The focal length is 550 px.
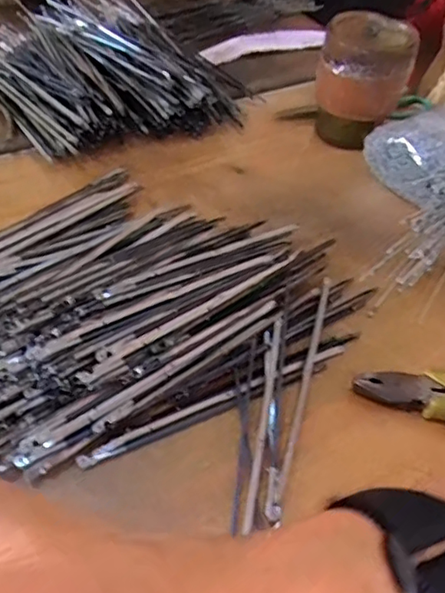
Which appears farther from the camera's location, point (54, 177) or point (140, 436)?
point (54, 177)

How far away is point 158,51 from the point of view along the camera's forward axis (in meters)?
0.57

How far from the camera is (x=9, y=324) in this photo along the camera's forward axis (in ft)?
1.07

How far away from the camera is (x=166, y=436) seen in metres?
0.34

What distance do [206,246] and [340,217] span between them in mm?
154

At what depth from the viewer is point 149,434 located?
0.33m

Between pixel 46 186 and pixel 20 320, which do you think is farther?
pixel 46 186

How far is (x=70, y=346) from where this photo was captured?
1.051 ft

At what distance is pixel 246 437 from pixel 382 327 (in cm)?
13.9

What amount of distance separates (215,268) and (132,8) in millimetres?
433

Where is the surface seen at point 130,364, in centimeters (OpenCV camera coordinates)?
(-5.6, 4.2, 33.4)

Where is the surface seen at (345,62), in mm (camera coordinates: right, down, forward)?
(113, -215, 499)

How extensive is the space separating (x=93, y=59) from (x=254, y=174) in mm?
211

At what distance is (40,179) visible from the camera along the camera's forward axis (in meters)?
0.50

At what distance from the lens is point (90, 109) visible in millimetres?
505

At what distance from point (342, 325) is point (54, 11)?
0.51 m

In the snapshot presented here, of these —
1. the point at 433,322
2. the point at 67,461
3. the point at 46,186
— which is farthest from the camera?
the point at 46,186

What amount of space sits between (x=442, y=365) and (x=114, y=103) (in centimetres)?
36.5

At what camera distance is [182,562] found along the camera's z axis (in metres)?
0.11

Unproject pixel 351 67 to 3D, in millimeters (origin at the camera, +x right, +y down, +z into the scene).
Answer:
(119, -210, 499)

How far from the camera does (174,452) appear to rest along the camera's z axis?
32.9 centimetres

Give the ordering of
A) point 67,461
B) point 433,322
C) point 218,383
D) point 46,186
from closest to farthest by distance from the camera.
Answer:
point 67,461
point 218,383
point 433,322
point 46,186

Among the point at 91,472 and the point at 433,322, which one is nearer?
the point at 91,472
